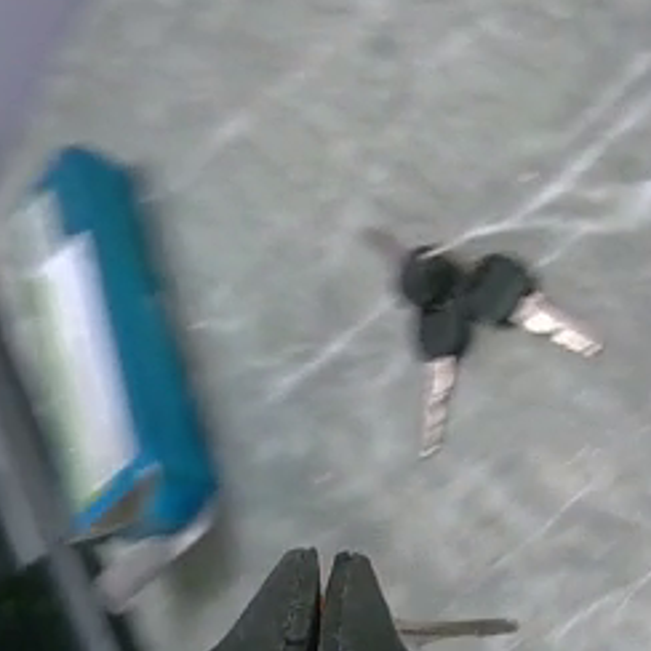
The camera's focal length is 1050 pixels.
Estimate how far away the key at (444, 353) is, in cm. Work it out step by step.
Actual size ≈ 4.5 cm
Edge pixels: (444, 300), (444, 436)
Size in the image = 436 - 300 = 136 px
Depth = focal length × actual size / size in the image = 1050 × 4.5 / 136 = 34.7 cm
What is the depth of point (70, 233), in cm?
46.2
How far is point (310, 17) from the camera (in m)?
0.43
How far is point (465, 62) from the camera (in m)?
0.37
